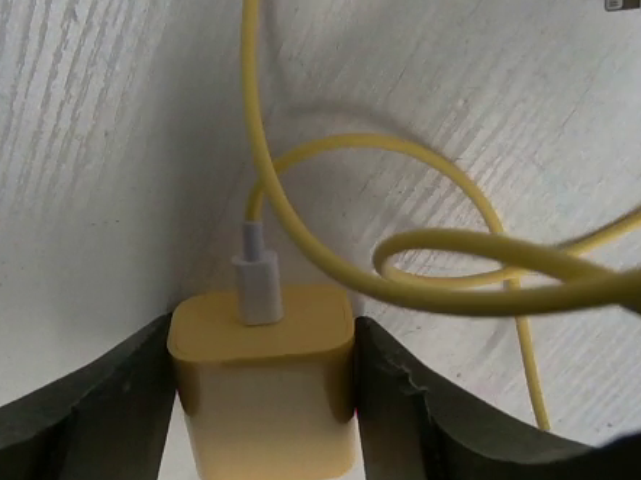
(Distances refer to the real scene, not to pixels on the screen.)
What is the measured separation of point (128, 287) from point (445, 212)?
0.265 ft

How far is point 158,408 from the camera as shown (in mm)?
119

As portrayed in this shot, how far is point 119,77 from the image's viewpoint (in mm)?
118

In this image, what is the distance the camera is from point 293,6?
115 millimetres

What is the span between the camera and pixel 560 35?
0.405 feet

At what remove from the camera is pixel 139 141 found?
12.4cm

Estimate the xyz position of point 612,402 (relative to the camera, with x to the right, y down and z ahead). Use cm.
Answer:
(8.9, 5.0, 17.5)

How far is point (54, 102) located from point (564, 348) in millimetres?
146

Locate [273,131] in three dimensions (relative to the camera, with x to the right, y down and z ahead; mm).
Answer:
(-11, -24, 126)

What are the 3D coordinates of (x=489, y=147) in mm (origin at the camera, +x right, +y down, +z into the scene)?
(39, -21, 133)

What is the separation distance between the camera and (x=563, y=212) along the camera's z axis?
0.14 m

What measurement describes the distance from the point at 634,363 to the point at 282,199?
11.6 cm

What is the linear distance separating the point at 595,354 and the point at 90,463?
142 millimetres

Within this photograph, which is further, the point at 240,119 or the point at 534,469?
the point at 240,119

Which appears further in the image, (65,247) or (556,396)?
(556,396)

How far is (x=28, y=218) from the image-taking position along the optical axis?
0.13 m

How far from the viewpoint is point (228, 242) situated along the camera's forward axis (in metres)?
0.14

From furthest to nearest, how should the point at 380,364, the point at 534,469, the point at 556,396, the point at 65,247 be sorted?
the point at 556,396 > the point at 65,247 > the point at 380,364 > the point at 534,469

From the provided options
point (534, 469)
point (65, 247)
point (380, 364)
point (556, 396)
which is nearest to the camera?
point (534, 469)

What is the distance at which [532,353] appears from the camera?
0.16 m

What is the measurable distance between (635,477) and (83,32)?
0.386ft

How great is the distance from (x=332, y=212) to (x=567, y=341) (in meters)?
0.08
